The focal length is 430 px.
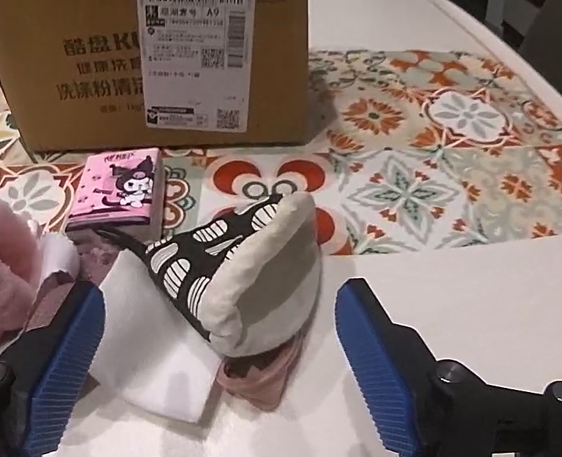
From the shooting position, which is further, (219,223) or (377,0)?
(377,0)

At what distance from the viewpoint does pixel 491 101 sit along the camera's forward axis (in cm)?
36.4

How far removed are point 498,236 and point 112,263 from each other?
8.91 inches

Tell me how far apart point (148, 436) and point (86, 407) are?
0.109 feet

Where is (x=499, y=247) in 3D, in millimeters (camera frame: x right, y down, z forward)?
(136, 15, 244)

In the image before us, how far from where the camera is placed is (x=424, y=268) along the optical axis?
234mm

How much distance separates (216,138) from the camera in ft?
0.995

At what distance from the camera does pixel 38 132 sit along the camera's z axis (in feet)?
0.954

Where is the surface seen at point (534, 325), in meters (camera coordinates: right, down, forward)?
(0.141, 0.057, 0.205)

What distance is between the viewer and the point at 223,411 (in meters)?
0.179

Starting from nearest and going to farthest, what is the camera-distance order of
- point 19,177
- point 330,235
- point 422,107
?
point 330,235 < point 19,177 < point 422,107

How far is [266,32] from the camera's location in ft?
0.806

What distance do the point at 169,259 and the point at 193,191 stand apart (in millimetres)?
104

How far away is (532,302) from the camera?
0.215 meters

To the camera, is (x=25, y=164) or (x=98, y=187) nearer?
(x=98, y=187)

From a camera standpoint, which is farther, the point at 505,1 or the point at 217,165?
the point at 505,1

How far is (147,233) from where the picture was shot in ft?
0.735

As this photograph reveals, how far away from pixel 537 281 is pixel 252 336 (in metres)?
0.173

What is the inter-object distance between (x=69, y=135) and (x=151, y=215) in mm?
126

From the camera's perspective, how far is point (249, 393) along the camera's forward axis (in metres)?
0.174

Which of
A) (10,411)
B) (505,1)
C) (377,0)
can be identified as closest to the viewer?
(10,411)

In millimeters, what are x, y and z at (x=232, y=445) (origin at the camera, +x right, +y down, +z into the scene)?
(-18, 94, 168)

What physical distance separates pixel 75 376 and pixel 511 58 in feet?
1.709
